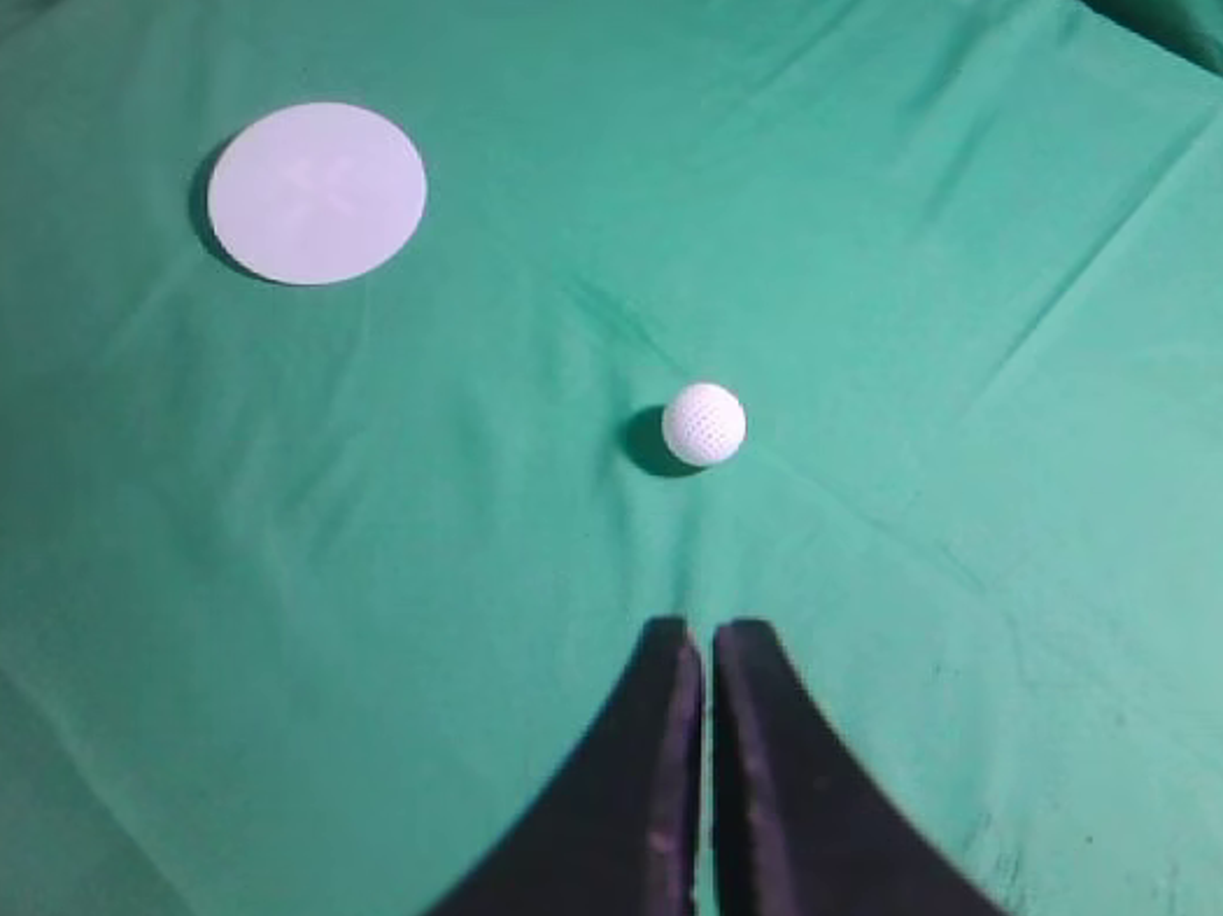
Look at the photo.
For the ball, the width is 4.2cm.
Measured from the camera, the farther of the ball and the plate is the plate.
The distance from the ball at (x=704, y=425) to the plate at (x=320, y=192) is 28.2cm.
